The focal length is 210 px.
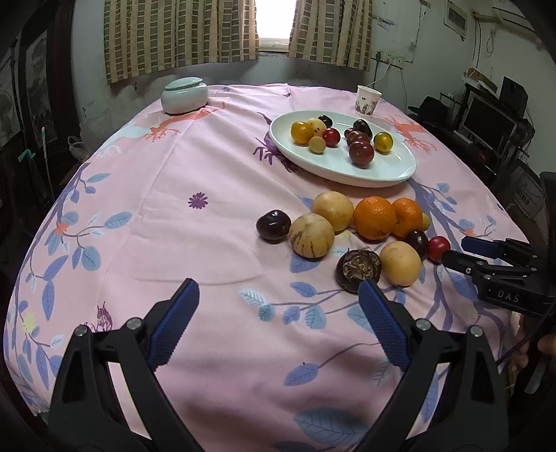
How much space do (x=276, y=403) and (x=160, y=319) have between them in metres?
0.097

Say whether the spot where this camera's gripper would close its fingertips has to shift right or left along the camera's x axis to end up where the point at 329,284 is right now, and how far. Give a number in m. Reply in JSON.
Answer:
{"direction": "right", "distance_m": 0.046}

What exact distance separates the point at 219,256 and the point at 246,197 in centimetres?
8.7

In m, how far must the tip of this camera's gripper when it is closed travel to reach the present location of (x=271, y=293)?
0.049

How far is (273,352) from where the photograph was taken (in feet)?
0.448

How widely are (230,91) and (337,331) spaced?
0.730 meters

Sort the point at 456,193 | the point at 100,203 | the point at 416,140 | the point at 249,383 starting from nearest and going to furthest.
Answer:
the point at 249,383 → the point at 100,203 → the point at 456,193 → the point at 416,140

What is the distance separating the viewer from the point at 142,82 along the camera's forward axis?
2.927 ft

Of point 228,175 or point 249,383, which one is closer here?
point 249,383

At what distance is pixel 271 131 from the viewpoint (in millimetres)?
310

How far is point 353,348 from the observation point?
0.133 m

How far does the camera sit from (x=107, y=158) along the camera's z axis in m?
0.304

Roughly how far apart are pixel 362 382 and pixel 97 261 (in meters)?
0.271

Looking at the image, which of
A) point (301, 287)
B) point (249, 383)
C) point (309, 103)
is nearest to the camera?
point (249, 383)

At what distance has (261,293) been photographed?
0.171 meters

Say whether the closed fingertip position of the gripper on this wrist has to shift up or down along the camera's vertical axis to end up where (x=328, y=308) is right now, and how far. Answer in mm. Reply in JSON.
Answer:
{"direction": "down", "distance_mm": 38}

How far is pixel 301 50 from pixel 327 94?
19.28 inches

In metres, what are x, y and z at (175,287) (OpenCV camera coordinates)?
(-0.091, 0.059, 0.168)

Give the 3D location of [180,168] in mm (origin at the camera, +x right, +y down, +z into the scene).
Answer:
(-146, -79, 292)

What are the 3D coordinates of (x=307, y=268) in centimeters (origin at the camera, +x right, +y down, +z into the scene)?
(2.7, 4.4, 19.0)

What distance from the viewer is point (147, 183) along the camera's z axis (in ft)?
0.865

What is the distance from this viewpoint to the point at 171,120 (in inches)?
17.59

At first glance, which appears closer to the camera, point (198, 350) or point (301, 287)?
point (198, 350)

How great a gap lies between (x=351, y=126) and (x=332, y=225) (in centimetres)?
29.7

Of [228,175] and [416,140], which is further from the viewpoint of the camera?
[416,140]

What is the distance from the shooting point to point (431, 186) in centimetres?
30.2

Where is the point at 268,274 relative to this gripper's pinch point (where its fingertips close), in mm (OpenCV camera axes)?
(-8, 13, 54)
